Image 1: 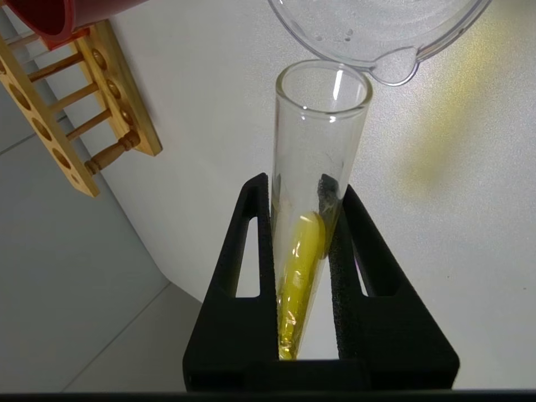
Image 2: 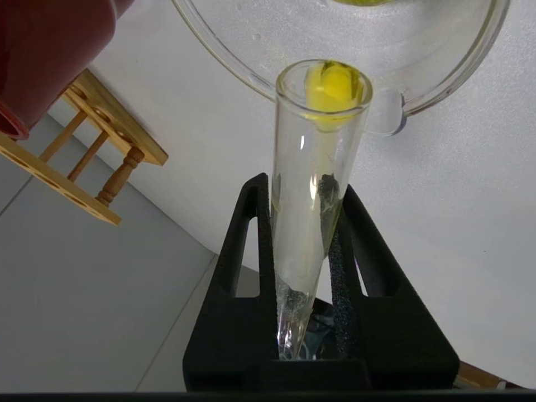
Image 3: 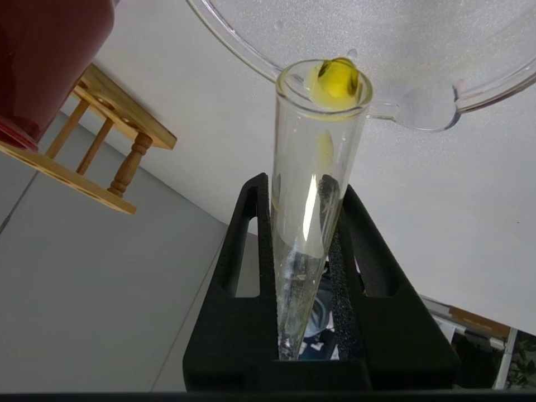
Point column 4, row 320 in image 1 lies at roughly 52.7 cm from the camera.
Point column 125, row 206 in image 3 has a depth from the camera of 32.5 cm.
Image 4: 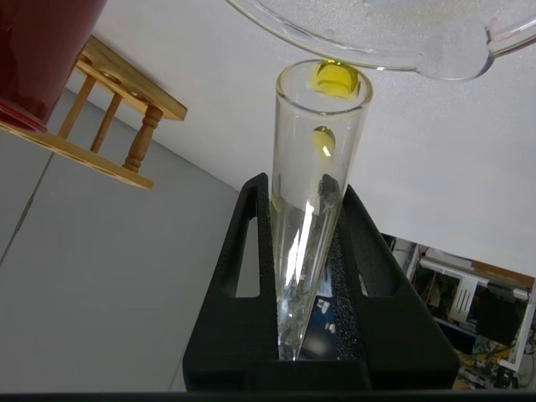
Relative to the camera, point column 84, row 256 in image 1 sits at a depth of 60.2 cm.
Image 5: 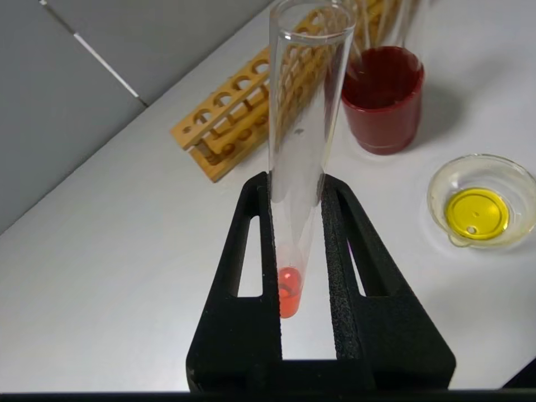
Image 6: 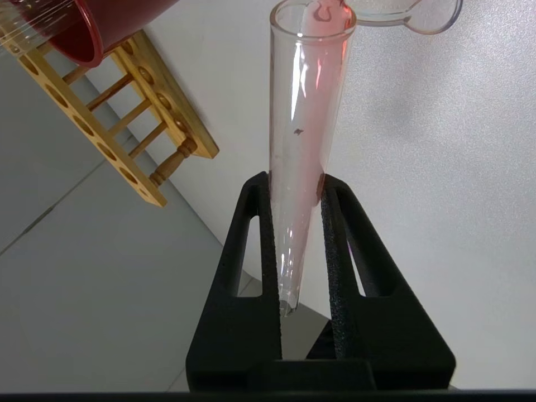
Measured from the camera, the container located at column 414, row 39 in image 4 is 9.4 cm away.
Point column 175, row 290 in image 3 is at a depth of 72.8 cm.
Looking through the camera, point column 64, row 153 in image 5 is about 57.3 cm away.
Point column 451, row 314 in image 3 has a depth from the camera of 248.7 cm.
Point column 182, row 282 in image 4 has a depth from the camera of 72.6 cm.
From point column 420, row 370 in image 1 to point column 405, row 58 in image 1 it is 10.6 cm.
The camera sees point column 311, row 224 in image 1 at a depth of 10.7 cm.
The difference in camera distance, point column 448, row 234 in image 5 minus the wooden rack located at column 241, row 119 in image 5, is -13.9 cm.
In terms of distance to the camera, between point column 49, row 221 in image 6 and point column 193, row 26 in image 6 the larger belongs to point column 49, row 221 in image 6.
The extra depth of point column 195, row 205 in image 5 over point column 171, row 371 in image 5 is 8.3 cm.
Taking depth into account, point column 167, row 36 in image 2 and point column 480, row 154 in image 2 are 16.8 cm apart.
